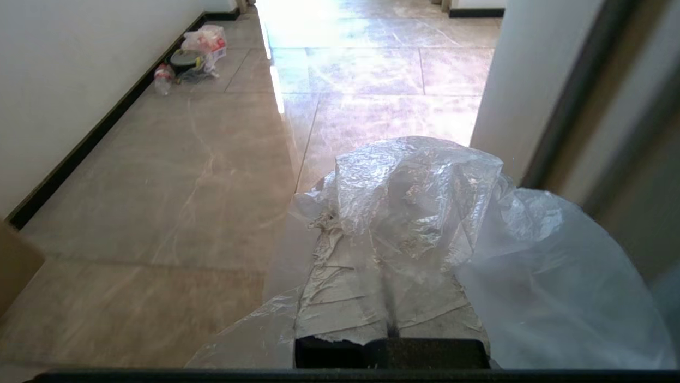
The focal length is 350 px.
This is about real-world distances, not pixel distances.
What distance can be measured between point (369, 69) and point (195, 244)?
1.04 metres

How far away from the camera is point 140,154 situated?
1.20m

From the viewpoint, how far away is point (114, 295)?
831 mm

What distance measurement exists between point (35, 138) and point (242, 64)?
85.3 cm

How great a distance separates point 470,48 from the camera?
1.64 meters

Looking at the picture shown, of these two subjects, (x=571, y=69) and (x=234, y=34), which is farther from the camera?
(x=234, y=34)

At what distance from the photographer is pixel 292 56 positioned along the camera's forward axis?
1655mm

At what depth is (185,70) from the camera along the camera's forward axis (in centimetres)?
148.7

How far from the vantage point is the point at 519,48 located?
0.34m

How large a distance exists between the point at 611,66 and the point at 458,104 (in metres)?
1.16

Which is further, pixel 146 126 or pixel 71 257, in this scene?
pixel 146 126

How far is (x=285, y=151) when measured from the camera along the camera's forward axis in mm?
1175

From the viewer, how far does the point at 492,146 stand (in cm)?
42.0

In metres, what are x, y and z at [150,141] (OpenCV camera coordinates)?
(-0.679, -0.180, 1.249)

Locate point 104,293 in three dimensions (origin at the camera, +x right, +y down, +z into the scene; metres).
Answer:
(-0.566, 0.246, 0.837)

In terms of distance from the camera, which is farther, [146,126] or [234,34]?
[234,34]

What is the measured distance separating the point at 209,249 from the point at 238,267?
0.342ft

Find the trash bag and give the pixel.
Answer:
[426,201]
